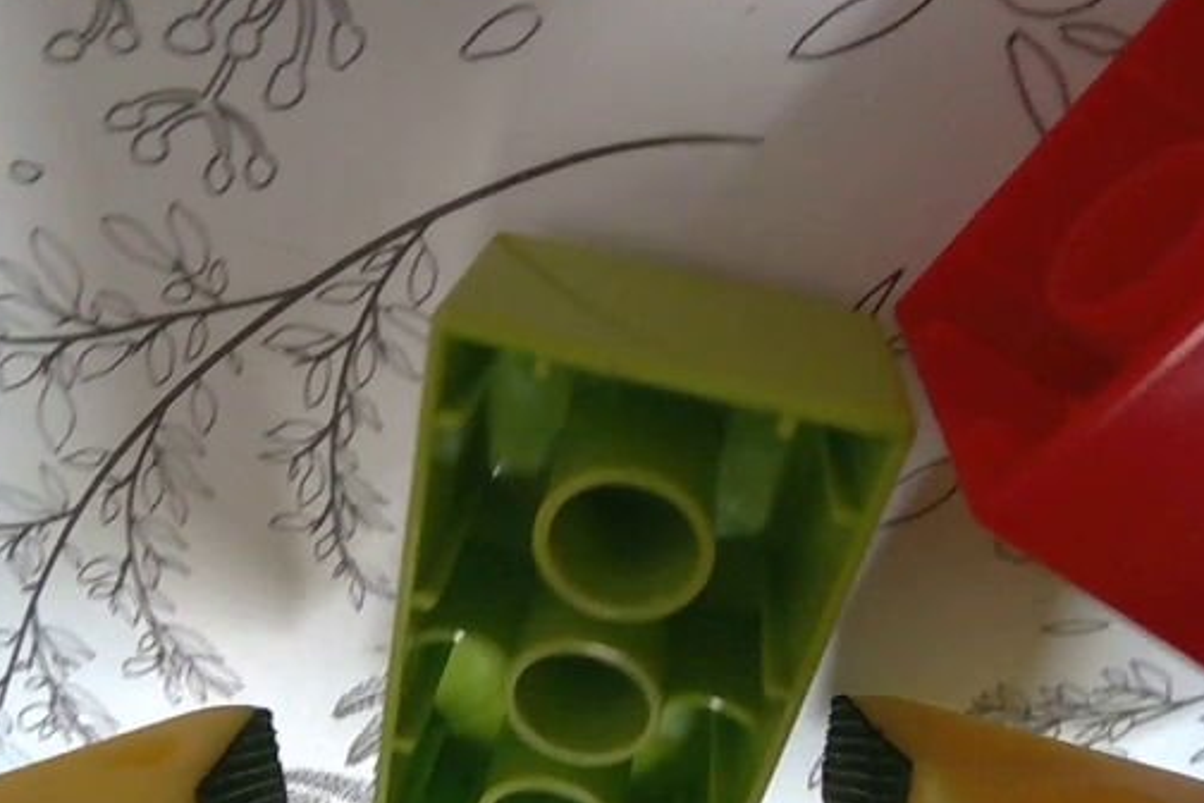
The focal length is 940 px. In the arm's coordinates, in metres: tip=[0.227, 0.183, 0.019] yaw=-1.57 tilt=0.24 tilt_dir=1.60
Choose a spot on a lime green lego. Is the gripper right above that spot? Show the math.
Lime green lego: pixel (660, 448)
Where the gripper would land: (553, 744)
Error right in the image ~ 0.010 m
Error up in the image ~ 0.039 m
Image right, in the arm's axes = (cos(yaw), sin(yaw)) = (cos(-1.57), sin(-1.57)) = (0.001, -1.000)
Image up, in the arm's axes = (-sin(yaw), cos(yaw)) = (1.000, 0.001)
Move = error right * image right + error up * image up = 0.010 * (0.001, -1.000) + 0.039 * (1.000, 0.001) = (0.039, -0.010) m
Goal = tip + move = (0.227, 0.183) + (0.039, -0.010) = (0.266, 0.173) m
Distance to move = sqrt(0.039**2 + (-0.010)**2) = 0.040 m
Lined up (within 0.02 m)? 0.040 >= 0.02, so no
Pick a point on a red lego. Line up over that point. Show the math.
Red lego: pixel (1104, 328)
Where the gripper would land: (553, 744)
Error right in the image ~ 0.035 m
Error up in the image ~ 0.053 m
Image right, in the arm's axes = (cos(yaw), sin(yaw)) = (cos(-1.57), sin(-1.57)) = (0.001, -1.000)
Image up, in the arm's axes = (-sin(yaw), cos(yaw)) = (1.000, 0.001)
Move = error right * image right + error up * image up = 0.035 * (0.001, -1.000) + 0.053 * (1.000, 0.001) = (0.053, -0.035) m
Goal = tip + move = (0.227, 0.183) + (0.053, -0.035) = (0.280, 0.148) m
Distance to move = sqrt(0.053**2 + (-0.035)**2) = 0.064 m
Already lined up (within 0.02 m)? 0.064 >= 0.02, so no
